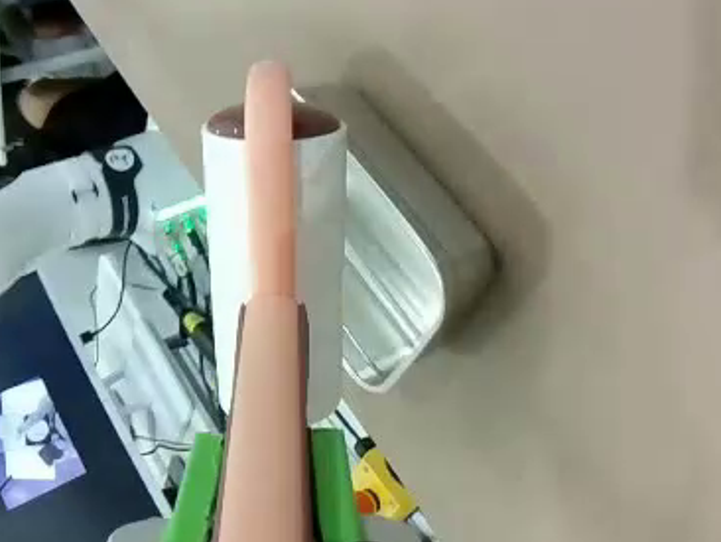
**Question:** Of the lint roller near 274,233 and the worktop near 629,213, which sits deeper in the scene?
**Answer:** the worktop

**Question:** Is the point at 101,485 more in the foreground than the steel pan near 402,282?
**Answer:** no

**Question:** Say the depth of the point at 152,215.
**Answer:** 89.7 cm

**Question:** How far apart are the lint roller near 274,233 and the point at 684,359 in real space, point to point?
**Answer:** 25.0 cm

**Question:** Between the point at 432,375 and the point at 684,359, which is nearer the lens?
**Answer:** the point at 684,359

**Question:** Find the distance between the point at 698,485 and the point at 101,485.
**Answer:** 101.3 cm

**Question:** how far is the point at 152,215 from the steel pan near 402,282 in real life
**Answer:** 53.2 cm

